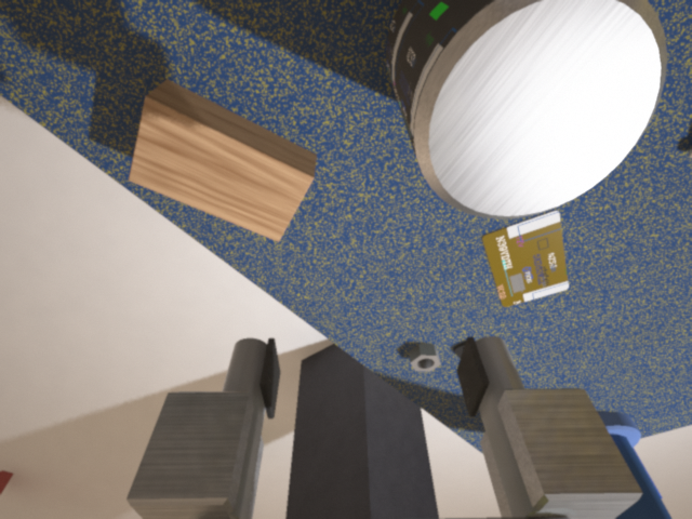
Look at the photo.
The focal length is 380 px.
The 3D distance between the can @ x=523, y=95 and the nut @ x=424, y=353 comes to twenty-eight centimetres.
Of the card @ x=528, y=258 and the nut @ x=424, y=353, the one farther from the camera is the nut.
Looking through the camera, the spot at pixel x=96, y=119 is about twenty-two centimetres away.
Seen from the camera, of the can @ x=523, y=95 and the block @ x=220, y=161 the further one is the block.
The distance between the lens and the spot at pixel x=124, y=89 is twenty-one centimetres.
